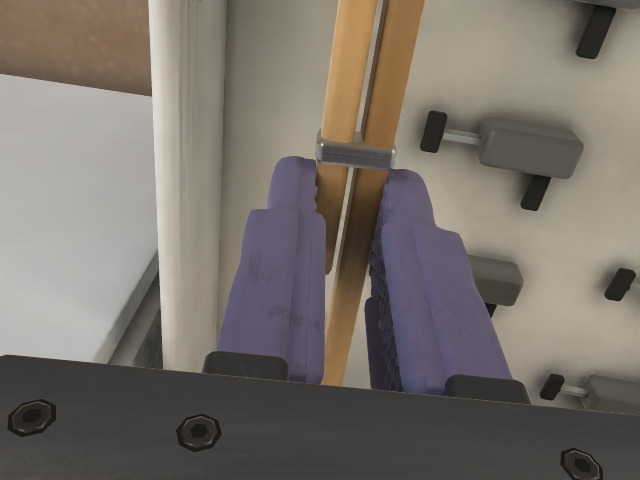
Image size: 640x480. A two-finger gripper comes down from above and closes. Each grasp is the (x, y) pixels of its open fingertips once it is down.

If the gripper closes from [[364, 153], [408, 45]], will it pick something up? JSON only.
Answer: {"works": false, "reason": "misses"}

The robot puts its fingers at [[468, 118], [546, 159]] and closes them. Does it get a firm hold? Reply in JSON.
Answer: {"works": false, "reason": "too_narrow"}

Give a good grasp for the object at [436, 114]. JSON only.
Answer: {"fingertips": [[483, 175], [509, 97]]}

